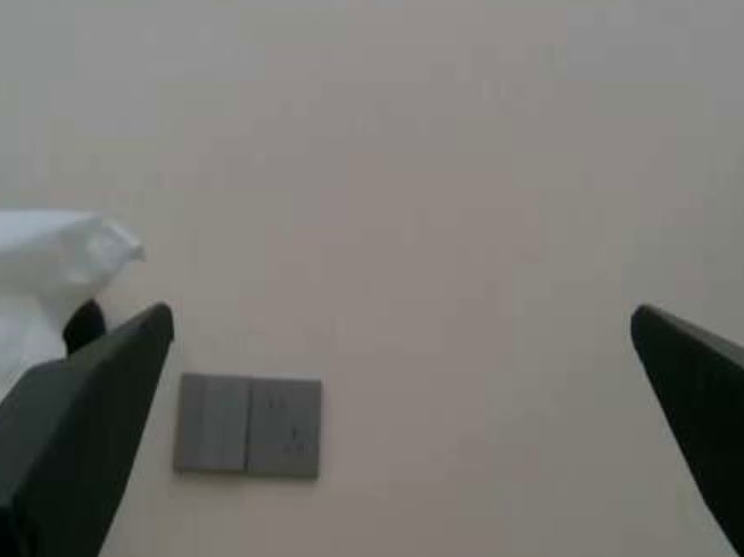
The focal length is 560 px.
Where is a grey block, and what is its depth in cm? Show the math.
Pixel: (286, 406)
Edge pixels: (249, 426), (320, 429)
Size in the image = sqrt((320 - 249)^2 + (429 - 426)^2) = 71 px
Physical size ≈ 8.3 cm
Depth = focal length * physical size / size in the image = 560 * 8.3 / 71 = 65.5 cm
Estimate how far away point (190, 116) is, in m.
0.73
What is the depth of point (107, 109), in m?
0.73
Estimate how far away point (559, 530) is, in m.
0.62
